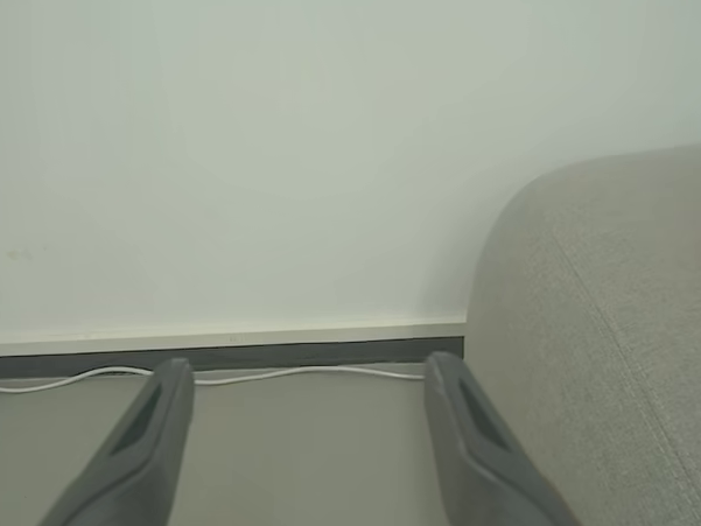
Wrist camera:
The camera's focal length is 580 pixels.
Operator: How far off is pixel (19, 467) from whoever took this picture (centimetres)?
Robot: 70.0 cm
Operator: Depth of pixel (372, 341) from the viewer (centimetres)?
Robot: 82.2 cm
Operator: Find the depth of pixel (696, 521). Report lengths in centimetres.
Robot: 23.2 cm
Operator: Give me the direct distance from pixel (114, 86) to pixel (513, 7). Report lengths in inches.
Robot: 16.6 in
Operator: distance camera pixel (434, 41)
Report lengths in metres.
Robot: 0.614 m
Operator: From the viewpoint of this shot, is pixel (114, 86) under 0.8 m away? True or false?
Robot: true
